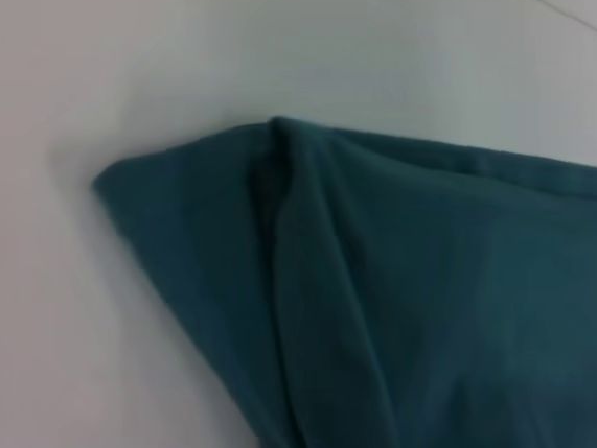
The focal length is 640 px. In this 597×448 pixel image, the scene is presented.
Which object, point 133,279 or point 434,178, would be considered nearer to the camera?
point 133,279

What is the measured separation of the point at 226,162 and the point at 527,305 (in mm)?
157

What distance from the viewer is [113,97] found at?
217mm

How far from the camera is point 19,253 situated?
0.615ft

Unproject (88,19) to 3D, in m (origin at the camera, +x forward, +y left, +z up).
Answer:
(0.219, 0.072, 0.070)

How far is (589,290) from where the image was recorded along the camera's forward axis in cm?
32.3

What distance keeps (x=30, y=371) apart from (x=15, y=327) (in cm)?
1.3

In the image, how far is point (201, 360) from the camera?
0.21 m

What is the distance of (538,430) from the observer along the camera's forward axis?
10.90 inches

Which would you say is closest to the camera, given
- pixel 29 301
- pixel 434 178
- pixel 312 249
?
pixel 29 301

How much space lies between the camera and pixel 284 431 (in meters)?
0.22

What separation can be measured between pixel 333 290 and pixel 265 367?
37 millimetres

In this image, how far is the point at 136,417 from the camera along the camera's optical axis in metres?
0.19

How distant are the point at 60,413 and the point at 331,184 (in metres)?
0.12

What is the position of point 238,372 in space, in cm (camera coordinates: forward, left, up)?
(21.2, 2.0, -4.9)

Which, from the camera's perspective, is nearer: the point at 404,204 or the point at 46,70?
the point at 46,70

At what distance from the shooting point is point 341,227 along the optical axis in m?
0.25

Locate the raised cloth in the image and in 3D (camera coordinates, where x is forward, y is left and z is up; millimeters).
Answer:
(436, 314), at (262, -56, -37)
